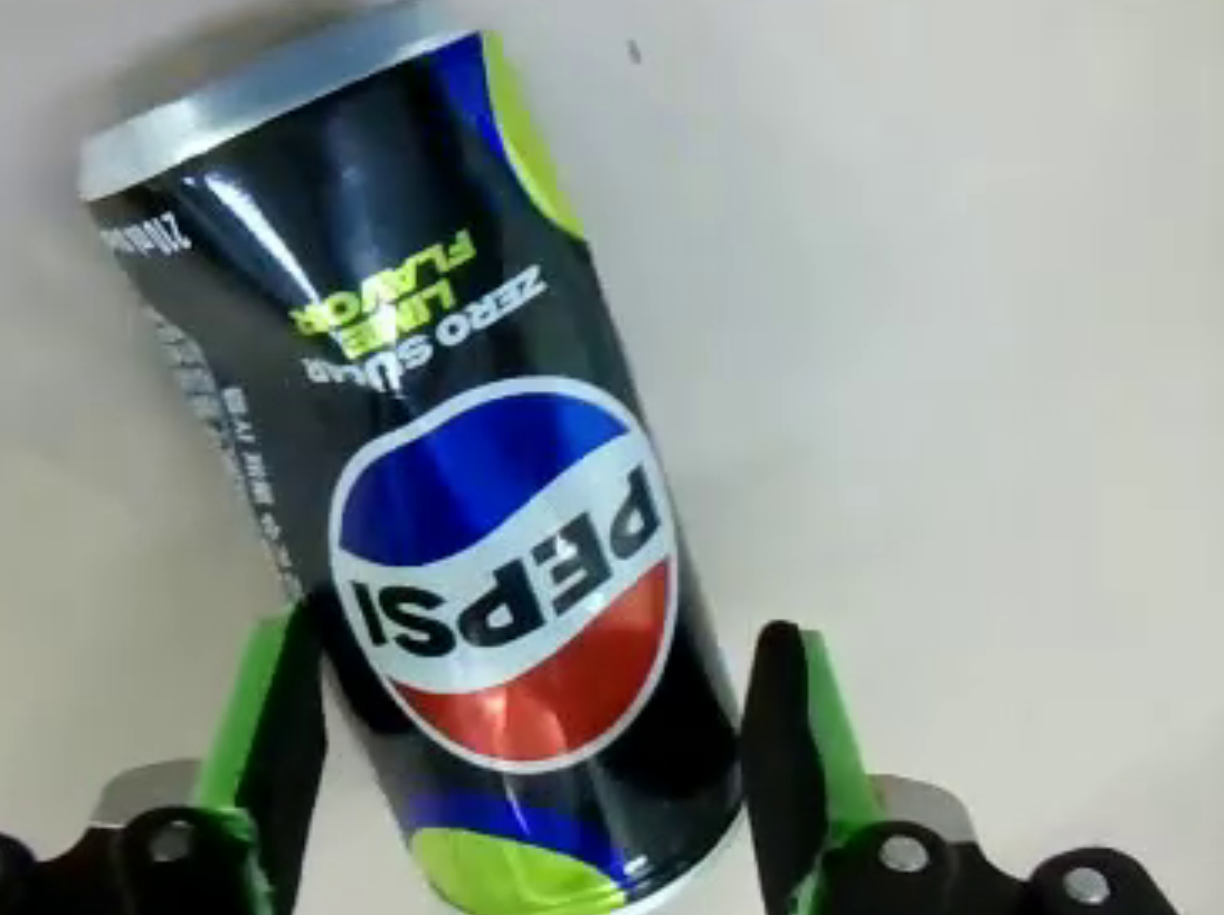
the dark can - width - 5 centimeters
distance camera to the dark can - 13 centimeters
